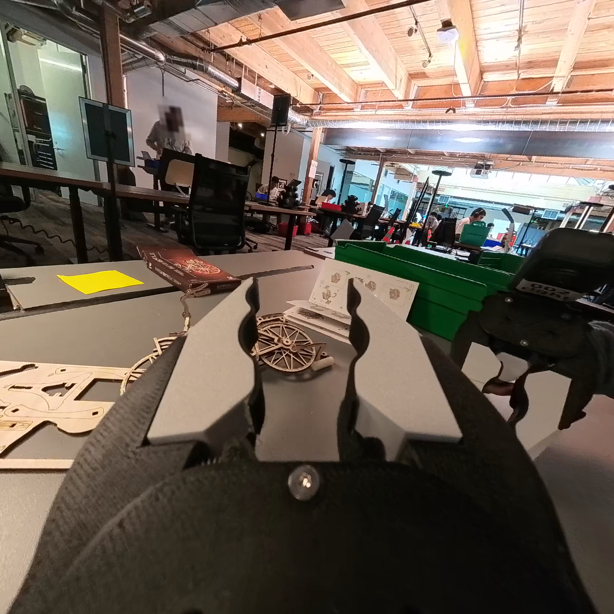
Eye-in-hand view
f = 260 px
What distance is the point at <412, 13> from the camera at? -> 11.5 ft
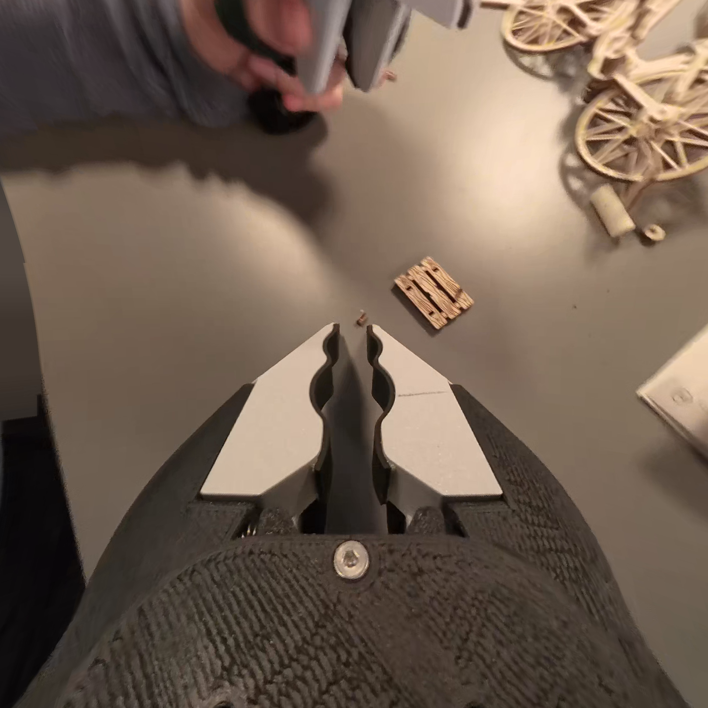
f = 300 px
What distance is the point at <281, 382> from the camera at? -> 0.3 ft
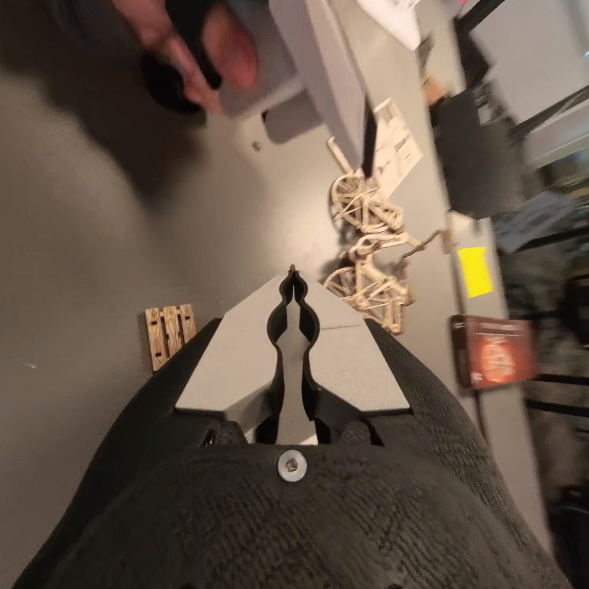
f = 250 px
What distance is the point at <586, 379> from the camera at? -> 5.6 ft
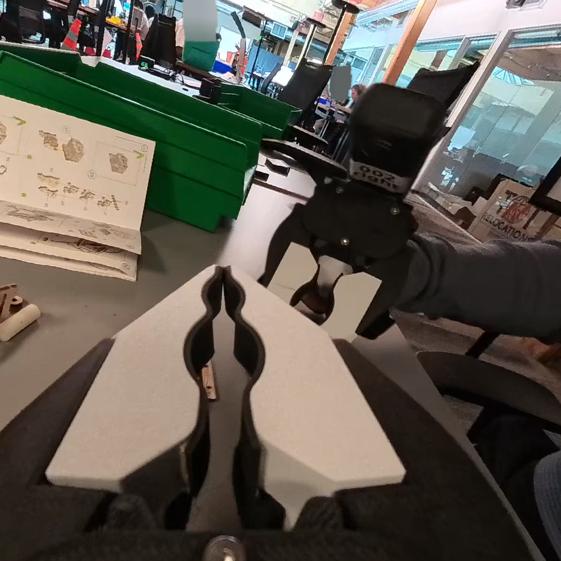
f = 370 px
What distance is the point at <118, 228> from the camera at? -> 1.0 ft
